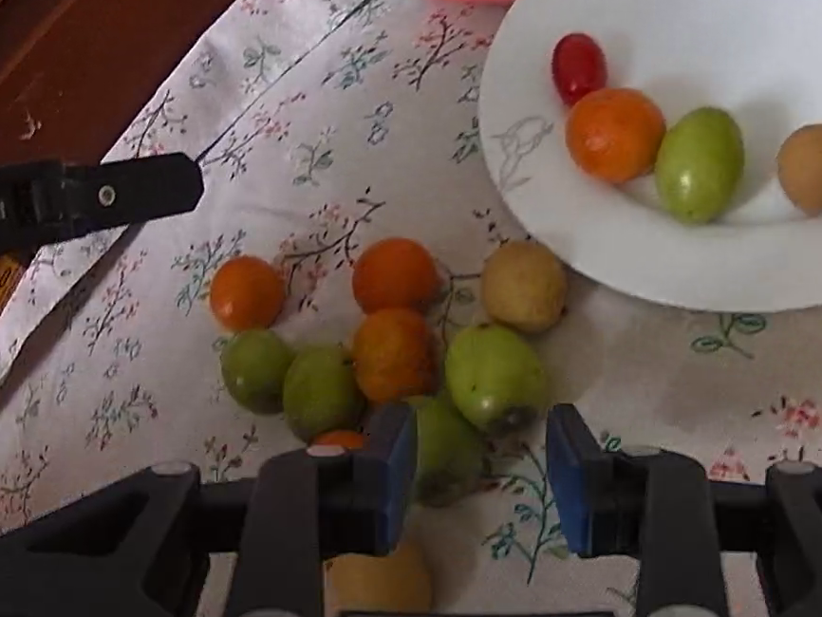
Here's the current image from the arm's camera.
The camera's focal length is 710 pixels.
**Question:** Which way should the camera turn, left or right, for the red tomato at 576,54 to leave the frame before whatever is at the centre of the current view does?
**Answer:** Left

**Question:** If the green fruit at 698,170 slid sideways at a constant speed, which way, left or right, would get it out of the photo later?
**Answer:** Left

